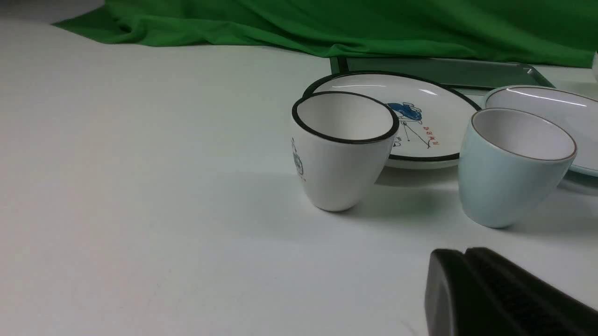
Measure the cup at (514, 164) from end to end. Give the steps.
Actual size ~ 9.2 cm
Edges: (495, 227), (530, 113)
Apparent size = sqrt((530 - 495)**2 + (227 - 113)**2) = 119 px
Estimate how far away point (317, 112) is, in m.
0.32
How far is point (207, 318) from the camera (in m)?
0.25
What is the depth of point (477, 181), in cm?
30.7
